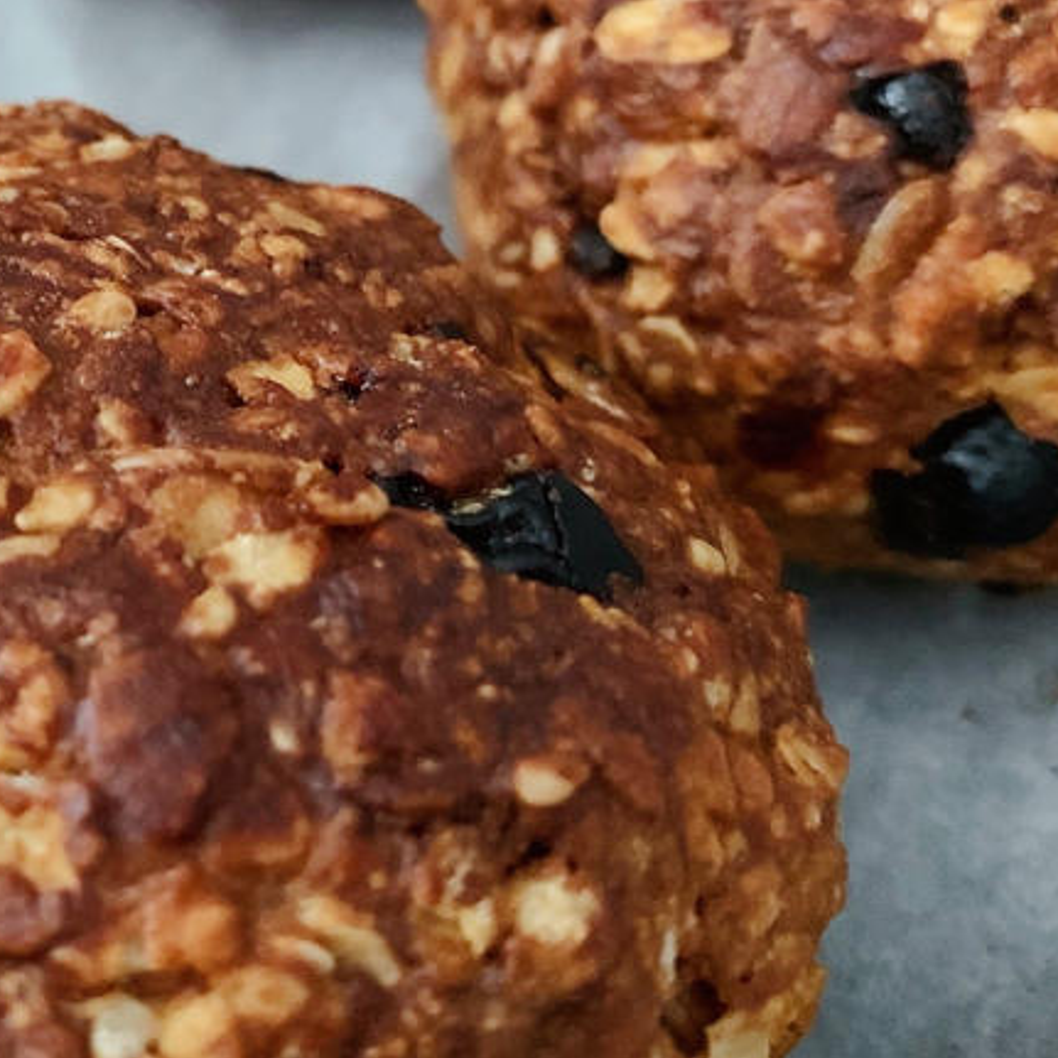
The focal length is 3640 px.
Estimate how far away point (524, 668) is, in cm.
16.3
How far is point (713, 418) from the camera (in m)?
0.195
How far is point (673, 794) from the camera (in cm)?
16.5
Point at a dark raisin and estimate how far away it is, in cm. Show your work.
Position in the image: (531, 529)
Edge pixels: (376, 482), (641, 568)
Span in pixels = √((641 − 376)² + (568 − 482)²) = 279 px
Physical span ≈ 1.3 cm
Distance from the camera = focal length × physical span / span in pixels = 3640 × 1.3 / 279 = 17.0 cm
